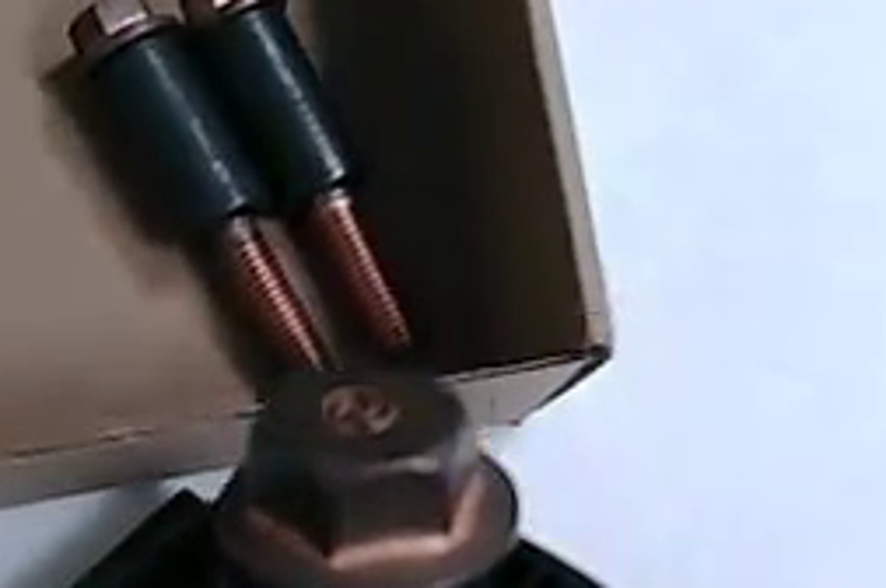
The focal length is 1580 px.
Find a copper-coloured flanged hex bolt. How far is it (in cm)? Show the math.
Location: (250, 50)
Edge pixels: (271, 178), (347, 143)
Span in the image = sqrt((347 - 271)^2 + (178 - 143)^2) = 84 px
True span ≈ 1.6 cm
Distance = focal length * true span / span in the image = 1580 * 1.6 / 84 = 30.1 cm
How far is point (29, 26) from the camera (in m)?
0.310
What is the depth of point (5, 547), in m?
0.279
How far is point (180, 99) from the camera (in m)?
0.294
